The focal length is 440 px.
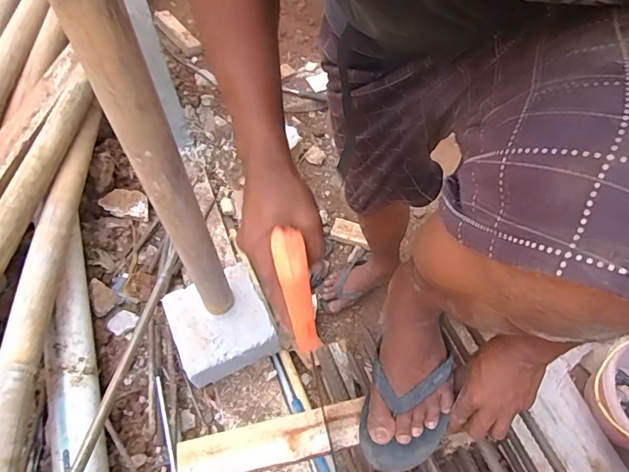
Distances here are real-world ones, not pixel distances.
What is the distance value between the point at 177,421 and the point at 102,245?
45.2 centimetres

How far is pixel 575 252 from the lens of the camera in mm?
154

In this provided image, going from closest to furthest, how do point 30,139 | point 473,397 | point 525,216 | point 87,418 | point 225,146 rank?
point 525,216 < point 473,397 < point 87,418 < point 30,139 < point 225,146

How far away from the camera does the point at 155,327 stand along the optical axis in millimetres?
1017

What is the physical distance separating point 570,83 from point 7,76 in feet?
4.26

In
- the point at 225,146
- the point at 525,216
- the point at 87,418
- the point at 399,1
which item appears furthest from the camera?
the point at 225,146

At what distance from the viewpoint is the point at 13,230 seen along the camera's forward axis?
863mm

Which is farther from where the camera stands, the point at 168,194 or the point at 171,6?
the point at 171,6

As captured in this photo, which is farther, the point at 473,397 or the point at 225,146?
the point at 225,146

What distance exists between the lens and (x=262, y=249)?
38.6 cm

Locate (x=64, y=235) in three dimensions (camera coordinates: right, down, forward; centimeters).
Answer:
(-50.7, 0.0, 91.9)

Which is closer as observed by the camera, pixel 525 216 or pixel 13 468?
pixel 525 216

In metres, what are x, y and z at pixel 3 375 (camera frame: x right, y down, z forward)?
(-0.501, 0.227, 0.730)

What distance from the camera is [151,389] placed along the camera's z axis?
940 mm

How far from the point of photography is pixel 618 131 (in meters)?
0.15

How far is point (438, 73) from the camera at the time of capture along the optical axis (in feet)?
1.31

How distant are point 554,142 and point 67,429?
89.8 cm

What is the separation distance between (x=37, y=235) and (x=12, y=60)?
0.55 m

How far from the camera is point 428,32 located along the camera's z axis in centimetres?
29.8

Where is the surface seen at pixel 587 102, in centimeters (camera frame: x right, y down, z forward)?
(10.6, -5.2, 16.5)

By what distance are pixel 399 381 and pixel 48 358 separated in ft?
2.25

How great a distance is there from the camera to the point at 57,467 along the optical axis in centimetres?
74.9

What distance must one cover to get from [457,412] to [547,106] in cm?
41.3
